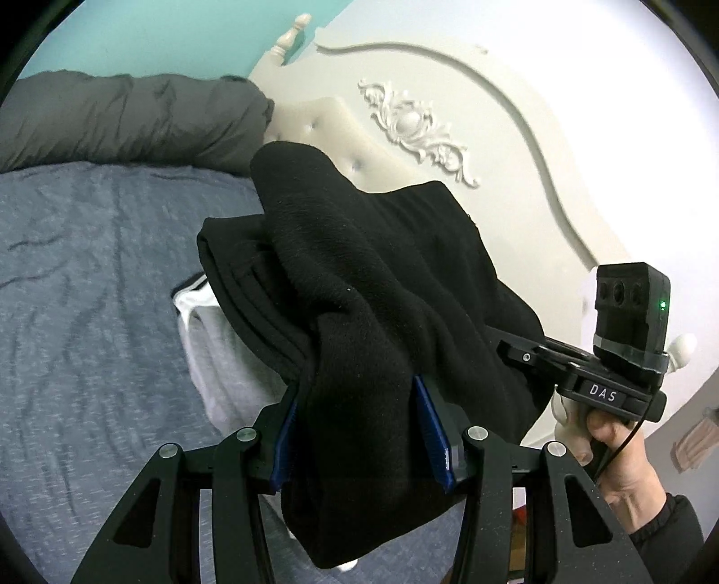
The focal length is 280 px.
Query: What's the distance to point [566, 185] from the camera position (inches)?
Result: 13 inches
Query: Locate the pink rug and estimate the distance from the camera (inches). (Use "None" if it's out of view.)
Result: None
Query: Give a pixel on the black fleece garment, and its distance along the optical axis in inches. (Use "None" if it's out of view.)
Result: [359, 279], 4 inches
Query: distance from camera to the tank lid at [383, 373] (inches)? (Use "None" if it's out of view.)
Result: None
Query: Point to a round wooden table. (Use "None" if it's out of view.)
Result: None
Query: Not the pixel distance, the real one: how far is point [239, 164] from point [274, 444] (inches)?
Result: 31 inches
